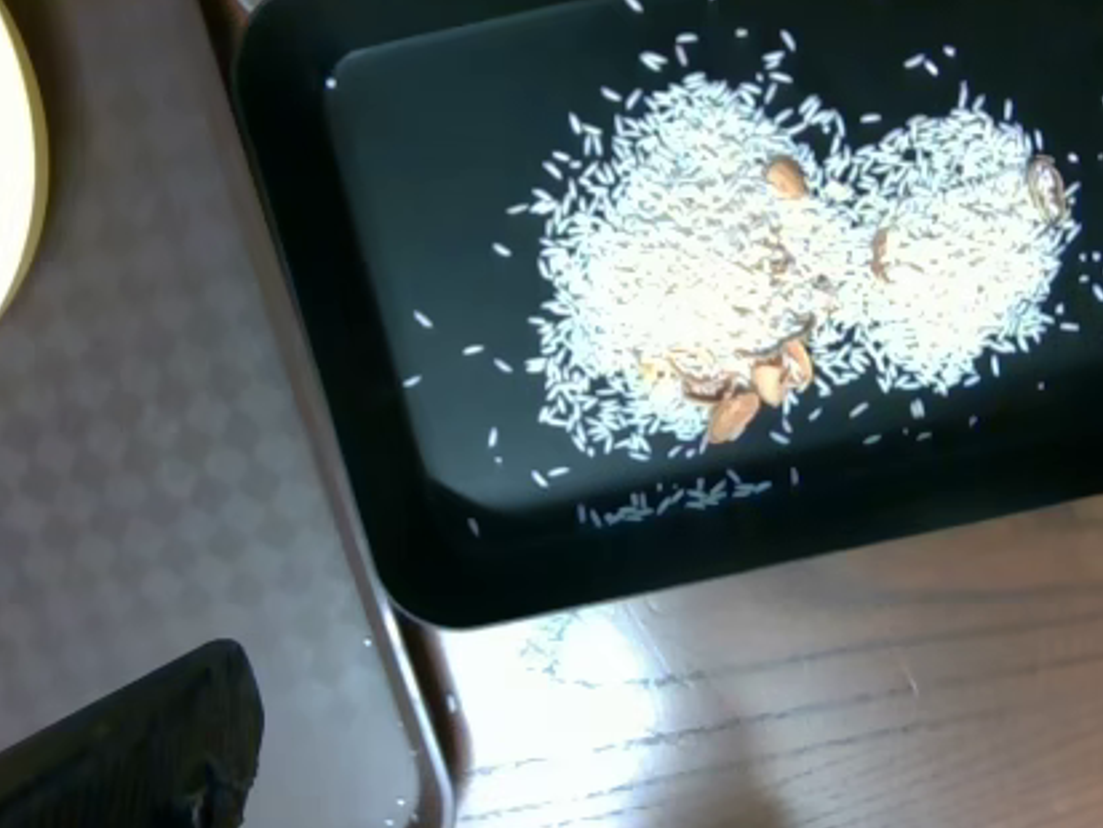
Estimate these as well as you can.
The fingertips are 0.198 m off the table.
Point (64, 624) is 0.000 m above the table.
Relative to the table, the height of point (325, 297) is 0.016 m.
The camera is 0.284 m above the table.
